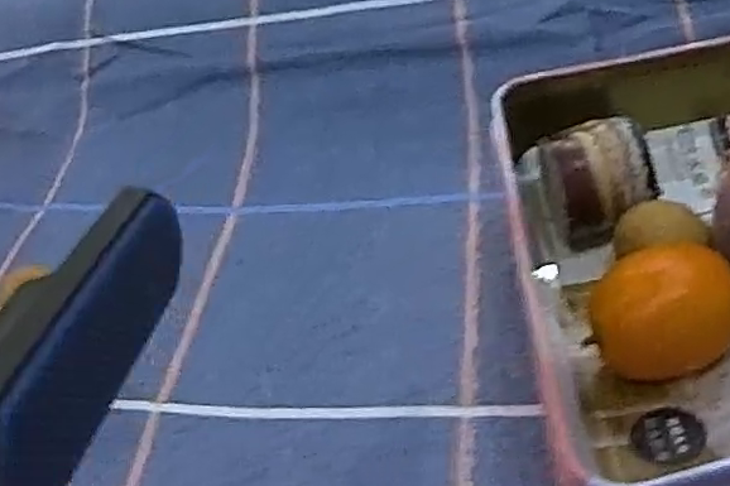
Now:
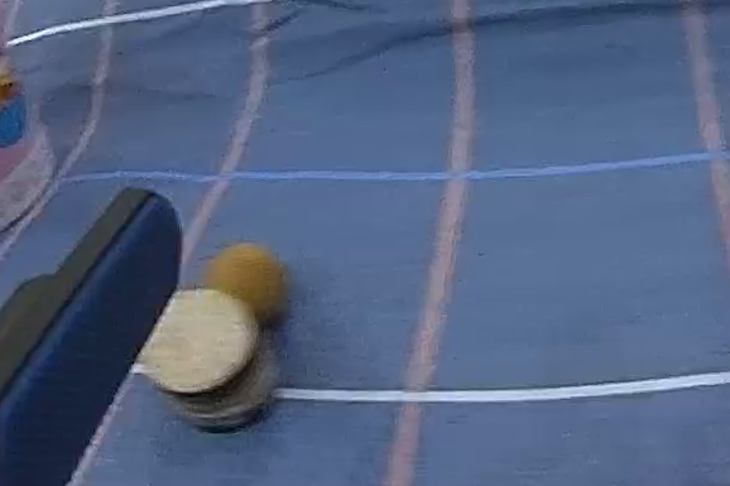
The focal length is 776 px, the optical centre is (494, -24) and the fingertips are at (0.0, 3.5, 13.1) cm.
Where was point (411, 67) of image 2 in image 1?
[209, 108]
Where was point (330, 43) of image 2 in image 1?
[139, 86]
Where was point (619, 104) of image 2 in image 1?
[389, 144]
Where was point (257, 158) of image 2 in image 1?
[70, 191]
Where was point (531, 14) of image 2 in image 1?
[315, 58]
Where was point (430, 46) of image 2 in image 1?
[227, 88]
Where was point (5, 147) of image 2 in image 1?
out of view
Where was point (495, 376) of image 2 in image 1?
[226, 395]
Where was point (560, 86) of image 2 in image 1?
[337, 127]
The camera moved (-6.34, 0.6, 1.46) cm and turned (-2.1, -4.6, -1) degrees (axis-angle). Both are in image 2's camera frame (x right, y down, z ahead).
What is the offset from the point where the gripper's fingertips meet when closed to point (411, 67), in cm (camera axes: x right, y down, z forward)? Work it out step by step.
In image 1: (209, 108)
Lens distortion: too large to triangulate
Depth by eye ≈ 30.6 cm
Right of the camera = (x - centre x) × depth / focal length = (411 - 494) × 30.6 / 776 = -3.3 cm
Down from the camera = (y - centre y) × depth / focal length = (67 - (-24)) × 30.6 / 776 = 3.6 cm
Offset = (right, down, depth) - fingertips = (-3.3, 3.6, 30.6) - (0.0, 3.5, 13.1) = (-3.3, 0.1, 17.5) cm
Between the fingers? no
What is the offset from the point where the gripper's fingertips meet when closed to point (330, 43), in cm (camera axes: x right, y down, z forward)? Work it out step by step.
In image 1: (139, 86)
Lens distortion: too large to triangulate
Depth by eye ≈ 31.8 cm
Right of the camera ≈ -6.9 cm
Down from the camera ≈ 2.8 cm
Offset = (right, down, depth) - fingertips = (-6.9, 2.8, 31.8) - (0.0, 3.5, 13.1) = (-6.9, -0.7, 18.7) cm
Between the fingers? no
